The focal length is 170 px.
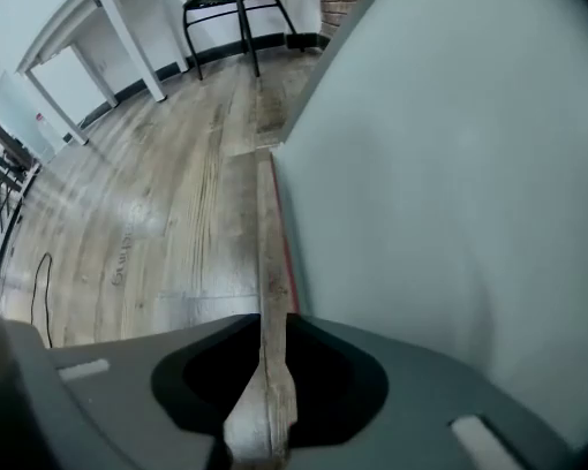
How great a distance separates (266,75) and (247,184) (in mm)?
630

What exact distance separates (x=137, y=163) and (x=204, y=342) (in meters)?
0.655

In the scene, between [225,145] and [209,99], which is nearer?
[225,145]

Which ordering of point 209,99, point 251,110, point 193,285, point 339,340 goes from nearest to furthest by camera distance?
1. point 339,340
2. point 193,285
3. point 251,110
4. point 209,99

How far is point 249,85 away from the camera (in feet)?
1.785

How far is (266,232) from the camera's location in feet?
0.970

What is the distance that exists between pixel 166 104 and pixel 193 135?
47.2cm

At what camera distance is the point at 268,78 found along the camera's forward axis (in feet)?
1.836

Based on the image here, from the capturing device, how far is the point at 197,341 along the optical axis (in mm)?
58

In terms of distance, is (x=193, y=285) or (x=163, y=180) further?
(x=163, y=180)

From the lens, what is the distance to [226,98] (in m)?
0.515

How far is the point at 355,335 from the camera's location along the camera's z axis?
0.075m

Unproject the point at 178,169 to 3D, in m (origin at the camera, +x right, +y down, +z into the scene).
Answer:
(-0.298, -0.170, 0.377)

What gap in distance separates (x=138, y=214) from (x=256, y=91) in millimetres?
571

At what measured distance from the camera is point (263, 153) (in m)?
0.373

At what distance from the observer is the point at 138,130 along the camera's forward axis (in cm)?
51.3

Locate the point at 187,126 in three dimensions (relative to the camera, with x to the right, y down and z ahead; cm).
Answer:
(-35.3, -37.1, 46.2)

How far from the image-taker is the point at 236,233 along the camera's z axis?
298 mm

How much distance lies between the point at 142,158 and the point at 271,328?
2.084 feet

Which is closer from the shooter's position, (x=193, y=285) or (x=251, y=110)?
(x=193, y=285)

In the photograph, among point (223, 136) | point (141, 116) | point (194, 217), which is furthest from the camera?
point (141, 116)

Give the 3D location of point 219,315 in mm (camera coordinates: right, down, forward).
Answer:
(-114, 127, 245)

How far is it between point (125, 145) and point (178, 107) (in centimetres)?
28.2
